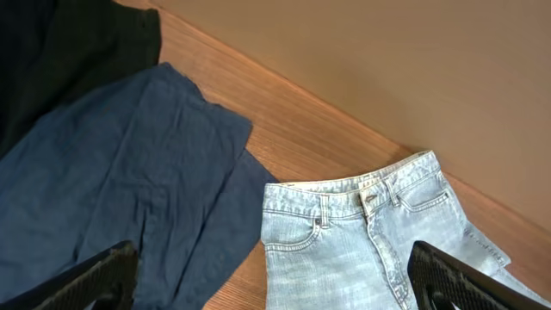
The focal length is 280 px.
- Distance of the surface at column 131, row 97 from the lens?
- around 363 mm
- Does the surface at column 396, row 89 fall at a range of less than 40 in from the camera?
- yes
